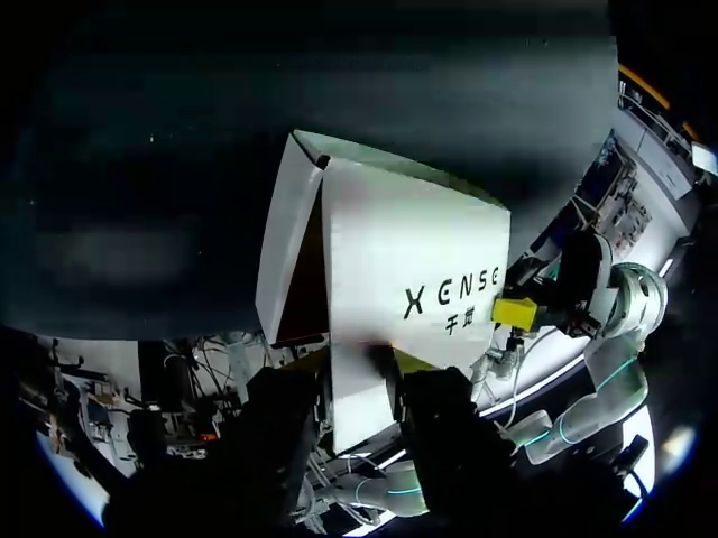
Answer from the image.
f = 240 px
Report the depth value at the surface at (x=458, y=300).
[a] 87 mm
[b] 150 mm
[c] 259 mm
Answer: [b]
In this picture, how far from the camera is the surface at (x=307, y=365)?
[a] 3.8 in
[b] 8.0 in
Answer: [a]
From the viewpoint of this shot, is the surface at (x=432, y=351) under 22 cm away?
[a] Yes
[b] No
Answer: [a]
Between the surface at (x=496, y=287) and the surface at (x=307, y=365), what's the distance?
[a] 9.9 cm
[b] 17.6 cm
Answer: [b]
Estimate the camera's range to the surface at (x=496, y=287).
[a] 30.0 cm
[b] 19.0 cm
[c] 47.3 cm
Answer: [b]
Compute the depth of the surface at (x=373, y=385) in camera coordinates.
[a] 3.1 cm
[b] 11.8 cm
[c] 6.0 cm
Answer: [b]
